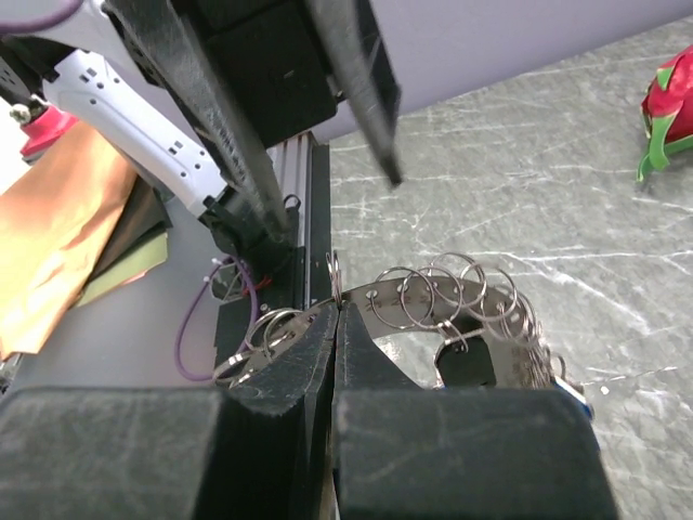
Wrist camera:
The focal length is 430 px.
The distance between the lens and point (432, 40) is 0.671 metres.
Comparing point (585, 367) with point (441, 220), the object at greater depth is point (441, 220).
Of point (659, 410) and point (338, 124), nearest the camera position is point (659, 410).
Comparing point (349, 63) and point (443, 50), the more distant object is point (443, 50).
